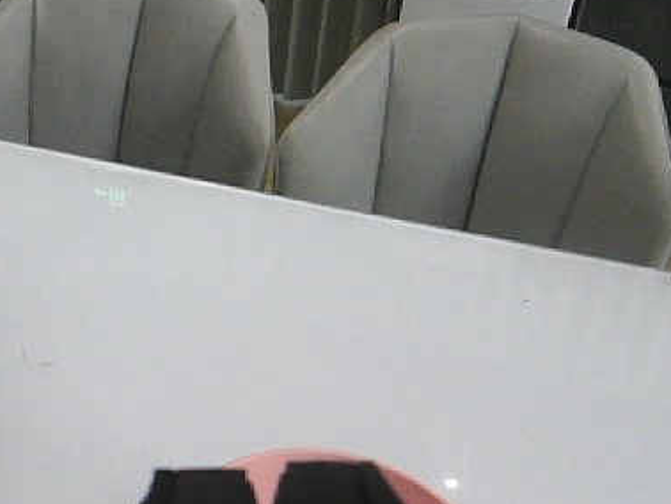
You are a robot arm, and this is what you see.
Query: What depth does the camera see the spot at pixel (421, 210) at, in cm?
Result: 114.5 cm
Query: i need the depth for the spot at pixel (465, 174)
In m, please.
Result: 1.142 m
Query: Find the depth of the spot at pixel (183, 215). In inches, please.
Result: 32.9 in
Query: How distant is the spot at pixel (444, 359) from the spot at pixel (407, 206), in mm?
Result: 515 mm
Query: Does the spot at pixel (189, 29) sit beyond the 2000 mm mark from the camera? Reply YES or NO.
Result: NO
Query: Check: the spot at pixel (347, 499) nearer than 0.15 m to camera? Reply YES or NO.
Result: YES
